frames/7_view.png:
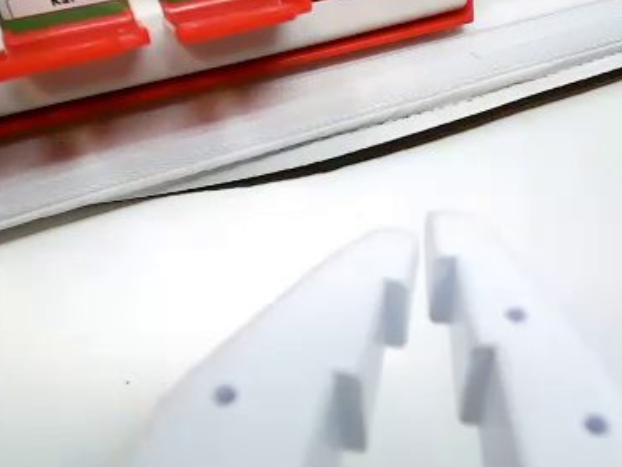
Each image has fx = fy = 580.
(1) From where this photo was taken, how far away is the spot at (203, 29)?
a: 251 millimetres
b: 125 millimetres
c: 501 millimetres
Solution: b
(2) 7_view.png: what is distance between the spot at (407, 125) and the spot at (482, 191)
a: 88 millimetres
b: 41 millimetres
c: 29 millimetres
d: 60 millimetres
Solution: c
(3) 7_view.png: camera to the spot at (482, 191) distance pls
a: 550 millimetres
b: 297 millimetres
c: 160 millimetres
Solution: c
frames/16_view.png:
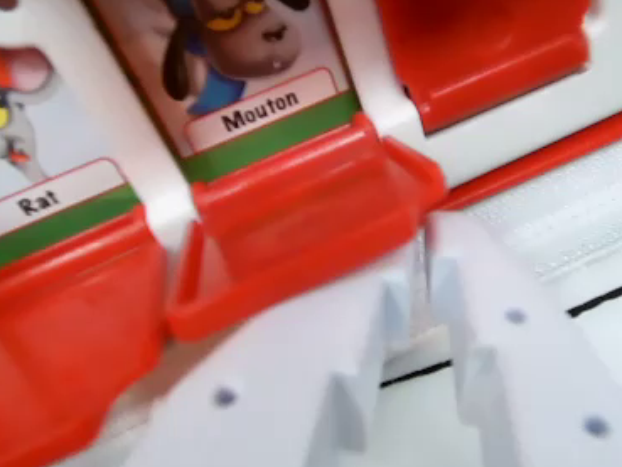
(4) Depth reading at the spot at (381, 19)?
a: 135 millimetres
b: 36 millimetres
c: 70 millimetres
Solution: c
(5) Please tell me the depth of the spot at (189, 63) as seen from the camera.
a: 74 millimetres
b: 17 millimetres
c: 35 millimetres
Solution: a
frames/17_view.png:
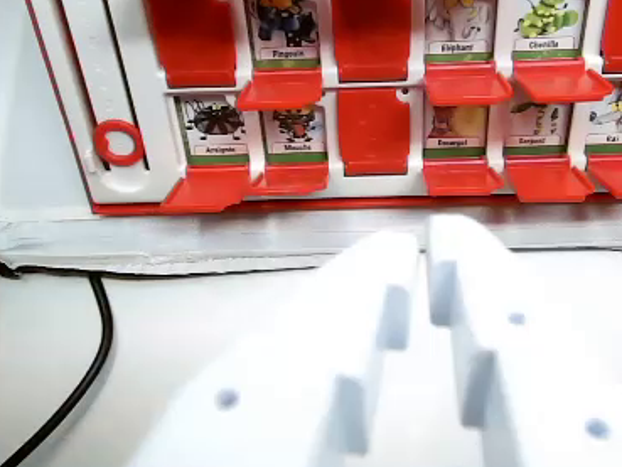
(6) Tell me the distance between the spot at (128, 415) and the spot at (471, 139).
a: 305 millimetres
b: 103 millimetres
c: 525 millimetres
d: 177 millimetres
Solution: d
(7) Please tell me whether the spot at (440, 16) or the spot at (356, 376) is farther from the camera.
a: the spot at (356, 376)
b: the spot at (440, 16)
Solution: b
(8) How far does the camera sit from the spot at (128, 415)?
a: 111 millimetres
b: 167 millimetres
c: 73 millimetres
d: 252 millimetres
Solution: d
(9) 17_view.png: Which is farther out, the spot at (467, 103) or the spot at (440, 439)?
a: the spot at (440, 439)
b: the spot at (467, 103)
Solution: a
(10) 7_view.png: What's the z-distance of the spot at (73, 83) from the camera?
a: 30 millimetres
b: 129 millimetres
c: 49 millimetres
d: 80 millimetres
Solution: b
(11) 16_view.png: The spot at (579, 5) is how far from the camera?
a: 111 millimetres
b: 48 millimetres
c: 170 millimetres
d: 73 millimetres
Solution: d
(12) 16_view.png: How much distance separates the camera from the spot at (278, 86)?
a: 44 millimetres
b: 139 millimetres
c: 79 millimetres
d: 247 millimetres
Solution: c
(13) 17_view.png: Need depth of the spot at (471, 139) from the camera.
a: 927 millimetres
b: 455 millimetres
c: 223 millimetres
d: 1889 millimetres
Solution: c
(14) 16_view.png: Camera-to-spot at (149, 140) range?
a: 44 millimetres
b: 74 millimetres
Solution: b
